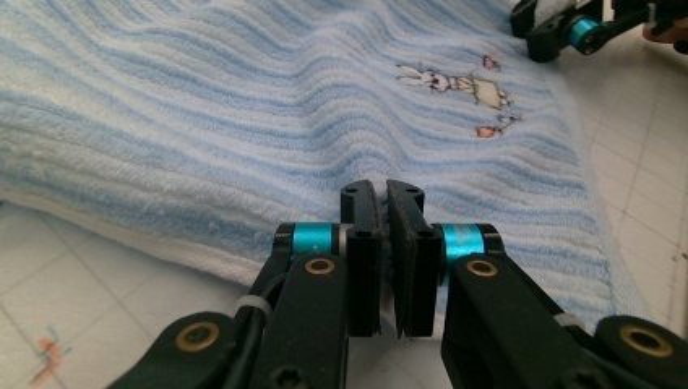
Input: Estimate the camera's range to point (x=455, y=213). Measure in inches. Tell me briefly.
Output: The camera is separated from point (x=455, y=213) by 4.9 inches.
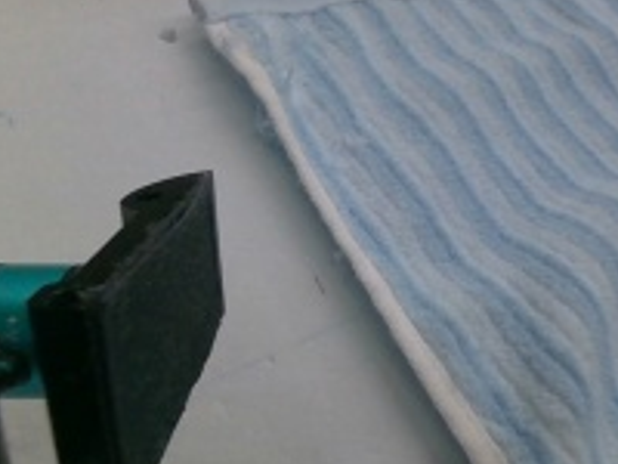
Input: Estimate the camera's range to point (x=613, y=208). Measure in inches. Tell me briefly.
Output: The camera is separated from point (x=613, y=208) by 8.4 inches.
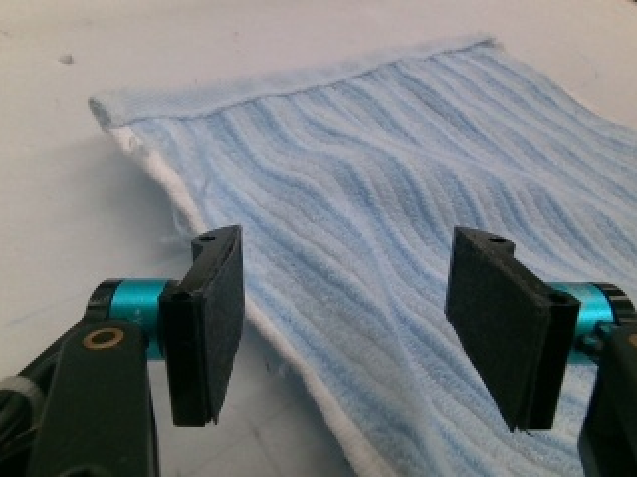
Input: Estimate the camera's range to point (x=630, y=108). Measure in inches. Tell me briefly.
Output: The camera is separated from point (x=630, y=108) by 11.2 inches.
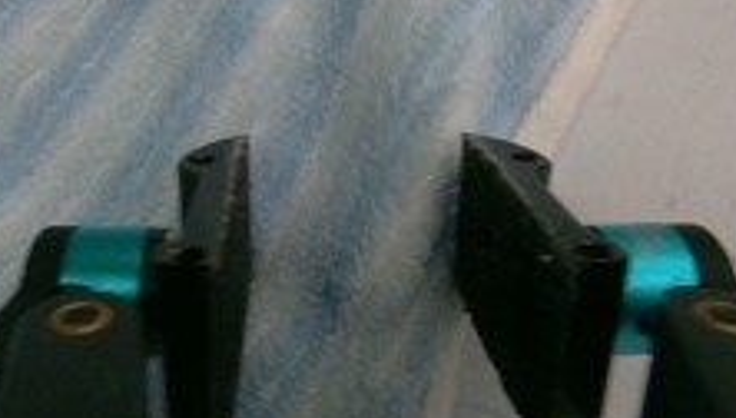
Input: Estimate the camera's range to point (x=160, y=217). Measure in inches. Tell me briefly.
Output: The camera is separated from point (x=160, y=217) by 3.7 inches.
